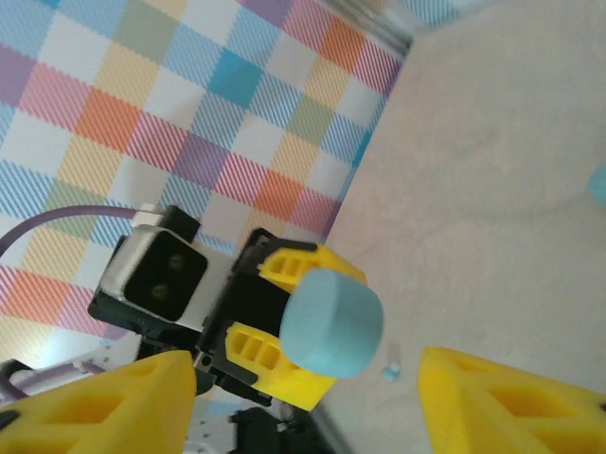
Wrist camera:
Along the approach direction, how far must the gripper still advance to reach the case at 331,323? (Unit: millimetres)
approximately 33 mm
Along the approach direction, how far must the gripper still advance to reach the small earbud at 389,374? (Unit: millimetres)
approximately 283 mm
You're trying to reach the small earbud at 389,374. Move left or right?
right
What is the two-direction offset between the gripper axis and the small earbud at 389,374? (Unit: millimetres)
116 mm to the right and 313 mm down
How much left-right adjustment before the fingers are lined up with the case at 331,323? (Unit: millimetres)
10 mm to the right
